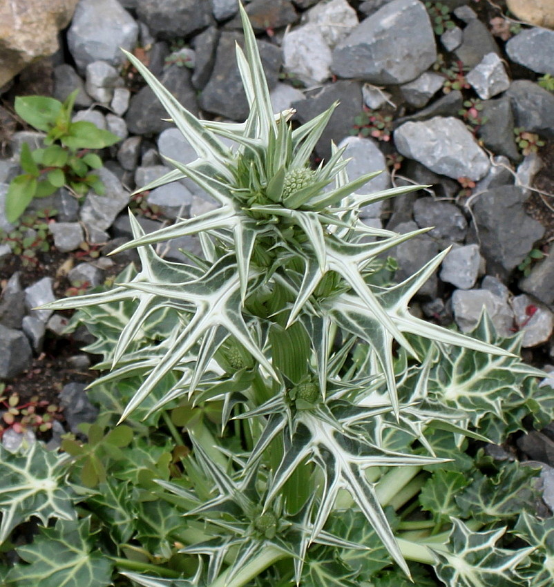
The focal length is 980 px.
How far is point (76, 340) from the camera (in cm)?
50.0
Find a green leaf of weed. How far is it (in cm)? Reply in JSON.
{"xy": [19, 196], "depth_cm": 50.7}
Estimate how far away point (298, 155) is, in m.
0.322
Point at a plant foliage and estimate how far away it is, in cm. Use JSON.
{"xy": [55, 153], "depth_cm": 51.1}
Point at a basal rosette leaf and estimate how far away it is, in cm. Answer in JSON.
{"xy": [485, 382], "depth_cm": 43.8}
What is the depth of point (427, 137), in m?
0.531
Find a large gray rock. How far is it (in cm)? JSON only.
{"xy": [443, 147], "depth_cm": 52.8}
